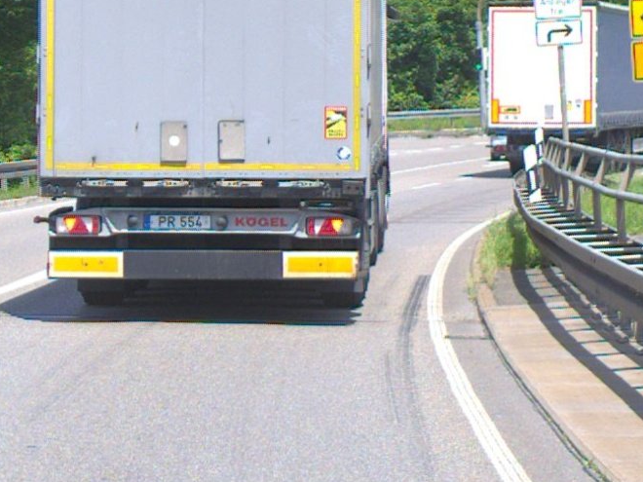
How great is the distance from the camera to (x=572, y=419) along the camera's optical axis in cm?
1749

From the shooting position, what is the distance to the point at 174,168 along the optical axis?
81.9 ft

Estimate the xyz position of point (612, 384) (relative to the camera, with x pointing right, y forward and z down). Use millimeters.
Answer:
(1621, 18795, 794)

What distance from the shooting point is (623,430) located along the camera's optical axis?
16.2 metres

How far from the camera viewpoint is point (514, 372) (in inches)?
809

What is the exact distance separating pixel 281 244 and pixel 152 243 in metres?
1.44

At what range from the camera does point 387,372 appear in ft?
67.7

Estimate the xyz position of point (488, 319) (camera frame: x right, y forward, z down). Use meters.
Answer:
(1.32, 26.61, 0.62)

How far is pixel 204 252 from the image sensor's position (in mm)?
25538

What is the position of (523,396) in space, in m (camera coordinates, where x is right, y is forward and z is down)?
(1.13, 18.88, 0.87)

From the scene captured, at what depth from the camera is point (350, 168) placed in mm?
24928

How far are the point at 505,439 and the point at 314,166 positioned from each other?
29.1ft

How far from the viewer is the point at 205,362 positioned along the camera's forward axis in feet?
69.7

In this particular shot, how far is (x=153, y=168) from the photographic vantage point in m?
25.0
